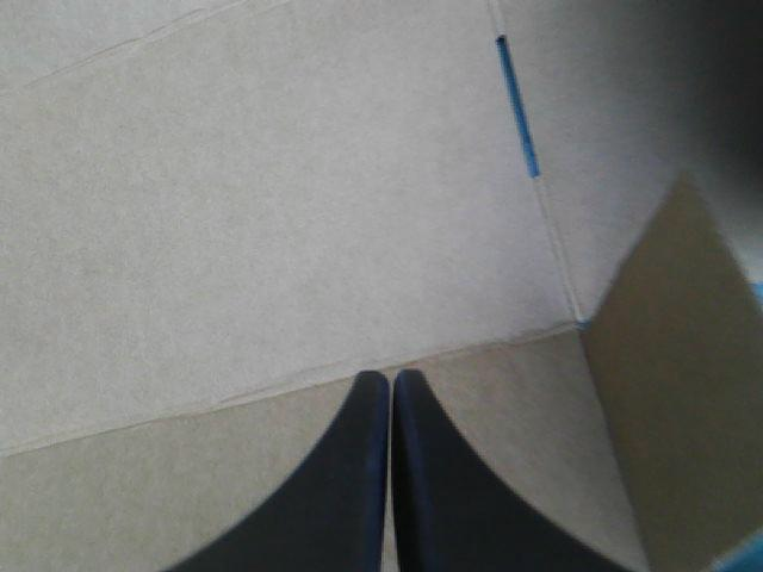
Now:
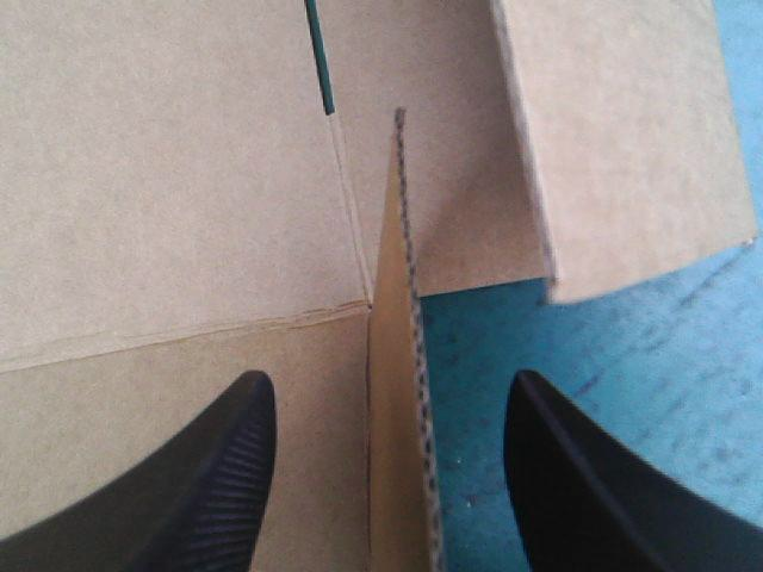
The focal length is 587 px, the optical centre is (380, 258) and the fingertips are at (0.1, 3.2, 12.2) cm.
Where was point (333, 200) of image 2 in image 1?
[540, 243]
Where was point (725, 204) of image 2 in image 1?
out of view
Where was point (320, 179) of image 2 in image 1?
[527, 227]
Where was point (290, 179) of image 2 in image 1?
[502, 229]
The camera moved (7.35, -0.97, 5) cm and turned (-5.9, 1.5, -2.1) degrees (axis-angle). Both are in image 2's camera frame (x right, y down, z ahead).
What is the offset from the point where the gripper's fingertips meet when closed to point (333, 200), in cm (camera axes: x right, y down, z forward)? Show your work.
Same point in image 1: (540, 243)
Lens distortion: small
With the camera's turn undone = (540, 243) rotated by (5.9, -1.5, 2.1) degrees = (526, 188)
Parallax in x = 526 - 333 = 193 px
Pixels from centre = 526 - 380 = 146 px
Depth = (focal length * move right - pixels from centre * move ahead) / parallax = (587 * 7.35 - 146 * 5) / 193 = (4314.45 - 730) / 193 = 3584.45 / 193 = 18.6 cm
Right of the camera = (x - centre x) * depth / focal length = (333 - 380) * 18.6 / 587 = -1.5 cm
Down from the camera = (y - centre y) * depth / focal length = (200 - 258) * 18.6 / 587 = -1.8 cm
Offset = (right, down, depth) - fingertips = (-1.5, -1.8, 18.6) - (0.1, 3.2, 12.2) = (-1.6, -5.0, 6.4) cm
Between the fingers? no
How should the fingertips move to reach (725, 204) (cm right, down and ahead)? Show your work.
Same point in image 1: out of view, so can't triangulate
Depth ~ 11.6 cm
Right of the camera = (x - centre x) * depth / focal length = (725 - 380) * 11.6 / 587 = 6.8 cm
Down from the camera = (y - centre y) * depth / focal length = (204 - 258) * 11.6 / 587 = -1.1 cm
Offset = (right, down, depth) - fingertips = (6.8, -1.1, 11.6) - (0.1, 3.2, 12.2) = (6.7, -4.3, -0.6) cm
Between the fingers? no
